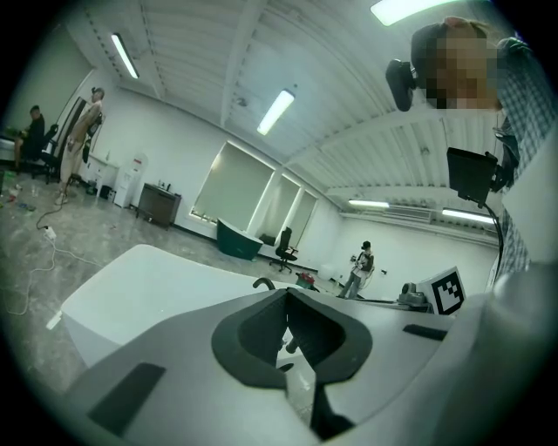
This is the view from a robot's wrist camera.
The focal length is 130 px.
the spout seen at <265, 280> distance from viewpoint (cm):
52
real distance the spout seen at <265, 280> to point <271, 172> (cm):
403
estimated depth of point <282, 273> (cm):
349
viewer distance to point <234, 216> (cm):
378
distance camera to point <271, 172> (cm):
410
